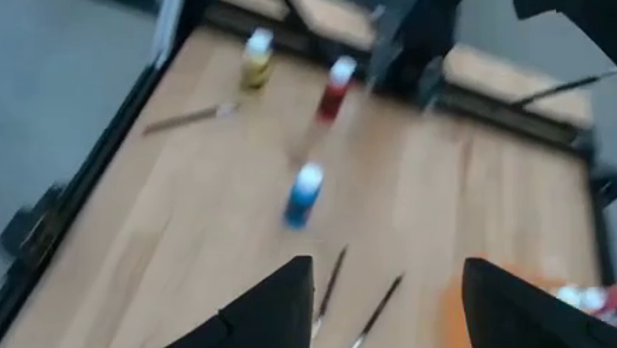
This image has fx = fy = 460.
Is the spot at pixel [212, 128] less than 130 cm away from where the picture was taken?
yep
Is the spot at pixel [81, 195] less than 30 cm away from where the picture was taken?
nope
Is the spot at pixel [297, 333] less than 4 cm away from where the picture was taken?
nope
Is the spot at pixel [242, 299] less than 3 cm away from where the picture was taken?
nope
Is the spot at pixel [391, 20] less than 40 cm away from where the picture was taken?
nope
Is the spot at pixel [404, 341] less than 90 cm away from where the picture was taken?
yep
